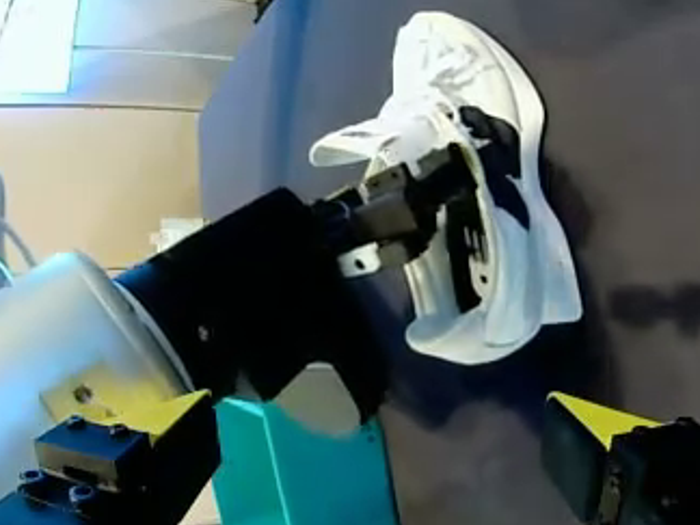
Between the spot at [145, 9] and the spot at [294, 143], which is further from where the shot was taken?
The spot at [145, 9].
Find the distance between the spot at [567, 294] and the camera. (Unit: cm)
29 cm.
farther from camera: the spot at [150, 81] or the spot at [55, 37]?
The spot at [150, 81].
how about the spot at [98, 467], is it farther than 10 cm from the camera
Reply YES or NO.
NO.
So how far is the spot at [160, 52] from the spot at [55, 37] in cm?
73 cm.
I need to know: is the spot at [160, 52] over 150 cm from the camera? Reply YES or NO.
YES.
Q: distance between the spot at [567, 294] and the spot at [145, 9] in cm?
269 cm.
